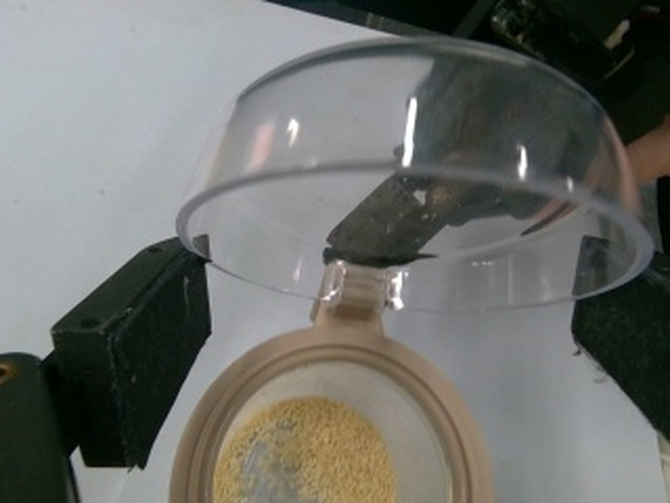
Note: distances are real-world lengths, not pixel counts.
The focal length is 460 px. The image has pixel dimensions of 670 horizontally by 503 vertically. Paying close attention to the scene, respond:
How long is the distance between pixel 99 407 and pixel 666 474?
26.8cm

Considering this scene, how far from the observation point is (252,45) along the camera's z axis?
32.2 cm

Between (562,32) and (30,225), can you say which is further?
(30,225)

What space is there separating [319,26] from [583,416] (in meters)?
0.312

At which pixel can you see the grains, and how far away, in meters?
(306, 457), 0.199 meters

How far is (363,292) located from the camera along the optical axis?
0.373ft

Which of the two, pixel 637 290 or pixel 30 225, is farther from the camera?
pixel 30 225

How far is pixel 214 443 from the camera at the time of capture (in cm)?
11.2

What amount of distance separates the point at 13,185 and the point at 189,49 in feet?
0.466

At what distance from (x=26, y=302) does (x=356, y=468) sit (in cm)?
17.0

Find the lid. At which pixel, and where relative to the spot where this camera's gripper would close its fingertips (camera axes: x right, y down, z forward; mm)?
(405,147), offset (-4, -14, -57)

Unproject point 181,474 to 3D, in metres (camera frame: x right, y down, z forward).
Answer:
(-0.036, 0.053, 0.108)

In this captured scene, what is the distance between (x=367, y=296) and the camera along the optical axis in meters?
0.113

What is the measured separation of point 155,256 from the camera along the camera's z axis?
8.7cm

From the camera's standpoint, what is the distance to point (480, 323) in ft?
0.795

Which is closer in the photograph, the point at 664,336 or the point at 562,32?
the point at 664,336

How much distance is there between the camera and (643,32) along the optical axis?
11.6 centimetres

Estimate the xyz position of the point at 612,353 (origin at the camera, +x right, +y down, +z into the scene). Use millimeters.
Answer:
(53, 19, 84)

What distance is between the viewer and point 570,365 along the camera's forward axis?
0.783 feet
